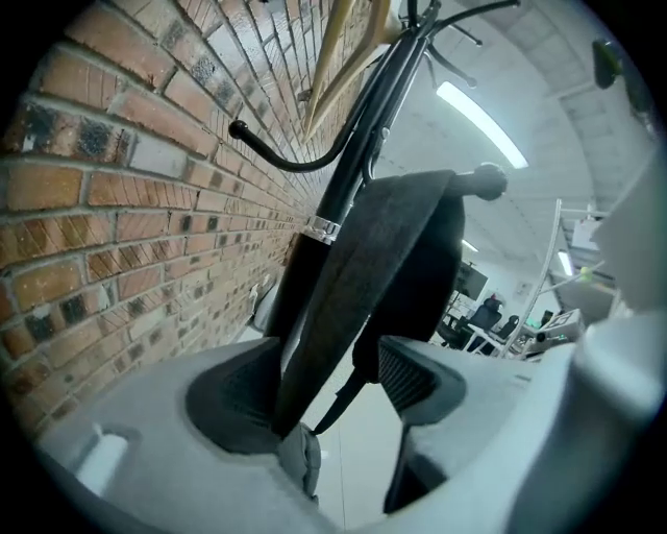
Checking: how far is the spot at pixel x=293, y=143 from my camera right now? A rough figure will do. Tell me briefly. The depth of the spot at pixel x=293, y=143 is 61 centimeters.
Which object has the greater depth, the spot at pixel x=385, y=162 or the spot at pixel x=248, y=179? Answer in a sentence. Of the spot at pixel x=385, y=162 and the spot at pixel x=248, y=179, the more distant from the viewpoint is the spot at pixel x=385, y=162.
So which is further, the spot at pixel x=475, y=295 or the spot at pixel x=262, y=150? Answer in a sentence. In terms of distance to the camera, between the spot at pixel x=475, y=295 and the spot at pixel x=262, y=150 the larger belongs to the spot at pixel x=475, y=295.
